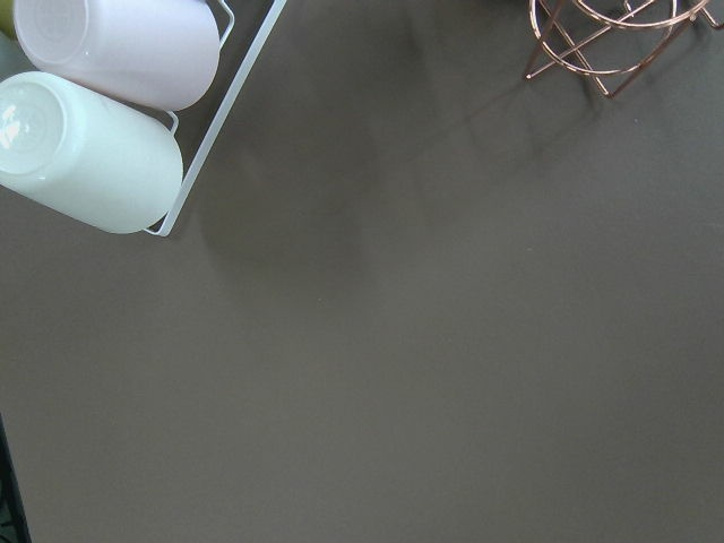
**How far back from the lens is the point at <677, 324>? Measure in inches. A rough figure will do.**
roughly 14 inches

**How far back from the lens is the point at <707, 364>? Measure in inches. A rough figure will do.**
roughly 14 inches

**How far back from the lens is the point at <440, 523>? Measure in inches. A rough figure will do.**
roughly 15 inches

